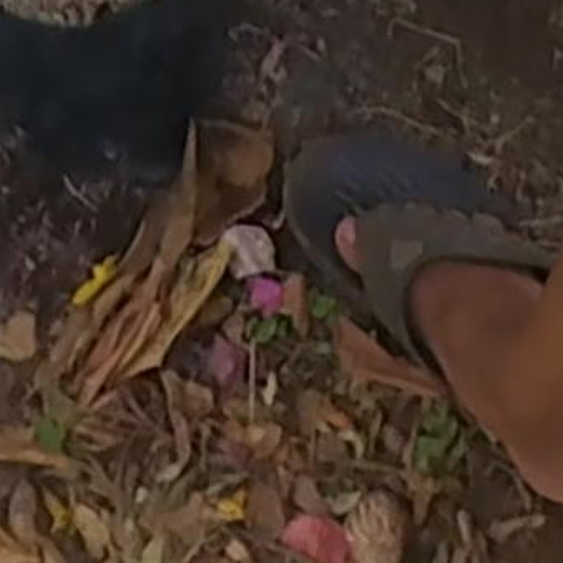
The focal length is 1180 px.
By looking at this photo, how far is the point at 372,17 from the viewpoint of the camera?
0.808 m

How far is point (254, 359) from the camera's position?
711 mm

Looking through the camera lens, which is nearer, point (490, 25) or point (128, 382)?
point (128, 382)

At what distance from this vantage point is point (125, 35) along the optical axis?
611 millimetres

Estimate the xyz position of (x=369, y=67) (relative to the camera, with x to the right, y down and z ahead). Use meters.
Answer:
(0.058, -0.143, 0.786)

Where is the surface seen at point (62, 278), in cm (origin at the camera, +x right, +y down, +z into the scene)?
(-14.1, -0.2, 75.0)

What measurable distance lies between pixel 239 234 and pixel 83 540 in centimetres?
20.5

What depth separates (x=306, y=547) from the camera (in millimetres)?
656

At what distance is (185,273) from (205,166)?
2.82 inches

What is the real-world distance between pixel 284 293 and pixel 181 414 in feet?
0.320

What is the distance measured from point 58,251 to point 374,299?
211 mm

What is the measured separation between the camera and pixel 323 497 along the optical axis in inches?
26.49

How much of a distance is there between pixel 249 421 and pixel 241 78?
0.236 meters

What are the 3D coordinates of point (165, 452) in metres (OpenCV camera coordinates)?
(-0.069, 0.101, 0.693)

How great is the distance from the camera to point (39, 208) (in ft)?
2.500

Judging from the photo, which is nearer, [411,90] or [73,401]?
[73,401]

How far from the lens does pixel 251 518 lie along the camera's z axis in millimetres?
673

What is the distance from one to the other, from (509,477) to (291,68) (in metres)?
0.303

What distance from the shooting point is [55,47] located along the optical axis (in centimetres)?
61.7

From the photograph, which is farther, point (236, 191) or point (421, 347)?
point (236, 191)

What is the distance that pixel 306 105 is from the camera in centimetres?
77.8
